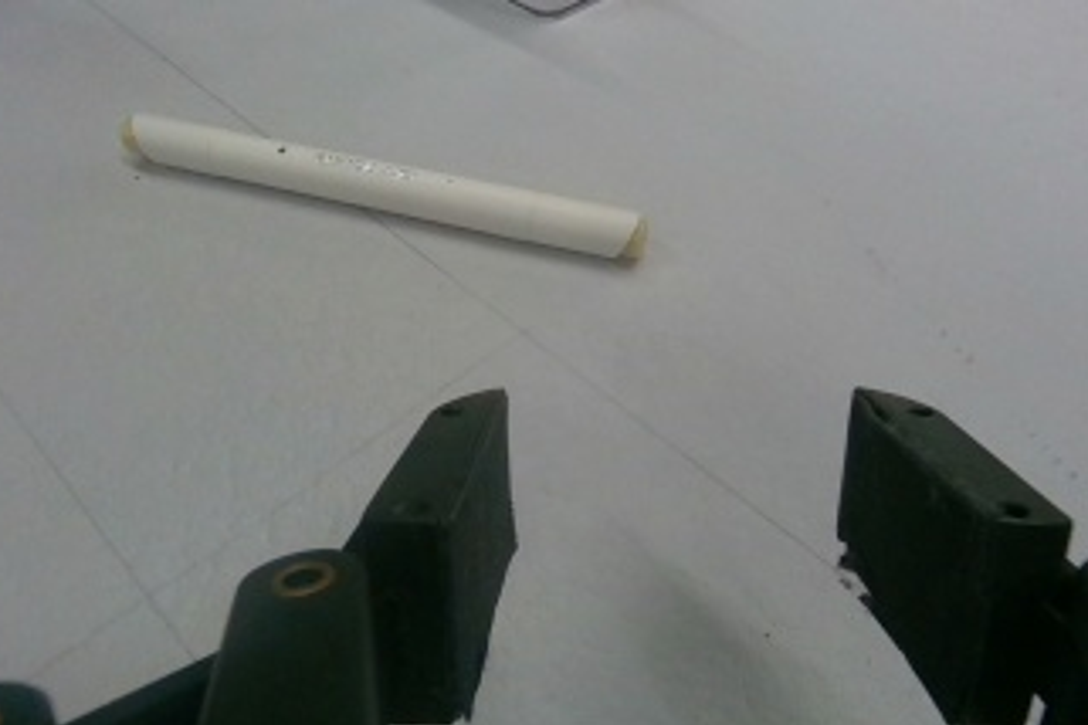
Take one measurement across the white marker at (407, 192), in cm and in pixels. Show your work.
Actual size ~ 14.5 cm
Opposite edges: (124, 136), (646, 240)
Size in the image = sqrt((646 - 124)**2 + (240 - 136)**2) = 532 px
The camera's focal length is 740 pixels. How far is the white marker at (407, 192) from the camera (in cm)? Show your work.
Depth = focal length * actual size / size in the image = 740 * 14.5 / 532 = 20.2 cm
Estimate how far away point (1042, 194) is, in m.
0.22
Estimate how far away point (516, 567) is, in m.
0.14
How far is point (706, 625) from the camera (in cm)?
13.5
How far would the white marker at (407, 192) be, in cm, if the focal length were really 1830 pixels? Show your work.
Depth = focal length * actual size / size in the image = 1830 * 14.5 / 532 = 49.9 cm
